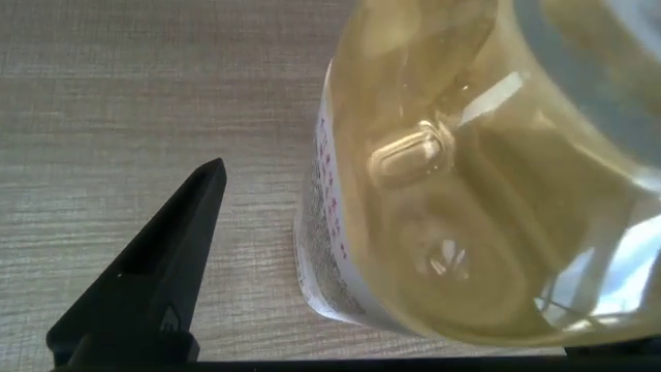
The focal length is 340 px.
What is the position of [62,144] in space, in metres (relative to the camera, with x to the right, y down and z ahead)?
(-0.135, -0.020, 0.168)

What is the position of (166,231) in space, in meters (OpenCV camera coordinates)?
(-0.042, 0.012, 0.086)

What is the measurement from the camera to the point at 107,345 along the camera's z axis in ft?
0.197

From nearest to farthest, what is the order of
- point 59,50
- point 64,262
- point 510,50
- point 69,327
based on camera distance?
point 69,327 < point 64,262 < point 59,50 < point 510,50

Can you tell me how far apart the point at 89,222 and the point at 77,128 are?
52 millimetres

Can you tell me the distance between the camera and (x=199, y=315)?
5.98 inches

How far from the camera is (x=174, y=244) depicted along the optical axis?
83mm

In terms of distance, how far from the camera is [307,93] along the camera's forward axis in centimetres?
20.5

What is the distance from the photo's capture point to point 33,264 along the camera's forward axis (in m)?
0.148

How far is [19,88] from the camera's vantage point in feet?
0.573

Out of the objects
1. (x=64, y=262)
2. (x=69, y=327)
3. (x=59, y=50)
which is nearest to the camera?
(x=69, y=327)

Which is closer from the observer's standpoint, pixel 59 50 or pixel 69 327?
pixel 69 327

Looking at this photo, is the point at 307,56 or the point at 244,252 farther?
the point at 307,56

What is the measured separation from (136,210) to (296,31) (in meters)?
0.146

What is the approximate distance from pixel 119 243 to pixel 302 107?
0.389 ft

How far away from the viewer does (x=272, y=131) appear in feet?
0.627

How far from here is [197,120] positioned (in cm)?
18.6

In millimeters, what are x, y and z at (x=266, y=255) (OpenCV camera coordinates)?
(-31, 35, 167)

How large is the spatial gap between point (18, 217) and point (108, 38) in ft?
0.358

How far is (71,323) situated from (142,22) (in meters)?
0.197

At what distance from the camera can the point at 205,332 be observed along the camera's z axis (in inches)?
5.90

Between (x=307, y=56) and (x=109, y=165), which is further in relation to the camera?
(x=307, y=56)
